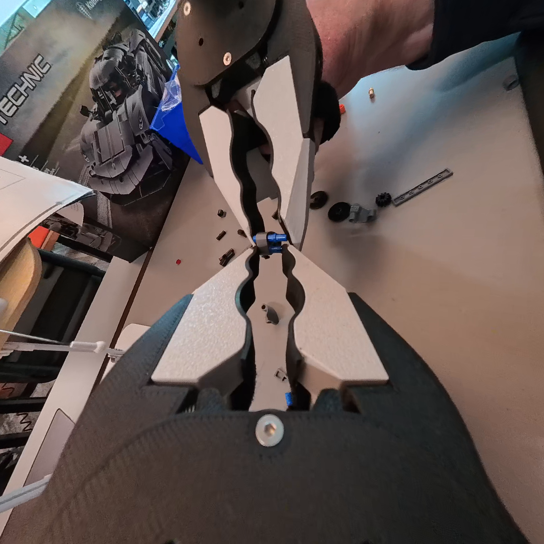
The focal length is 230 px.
Looking at this photo, would you say the blue bin near (173, 129) is nearer to the camera than the table near (412, 294)?
Answer:
no
Please determine how far apart the table near (412, 294) and the blue bin near (173, 129) are.
Answer:
43.9 centimeters
Is the spot at (466, 225) or is the spot at (21, 467) the farther one from the camera?
Answer:
the spot at (21, 467)
The spot at (529, 285) or the spot at (164, 118): which one is nearer the camera?
Answer:
the spot at (529, 285)
Checking: how far is the spot at (253, 197) from my camera right now?
Answer:
16.1 centimeters
Checking: how far is the spot at (402, 357) from my camera right now?
Answer:
6.9 centimeters
How far is the spot at (253, 197) from the spot at (164, 118)?
Answer:
33.2 centimeters
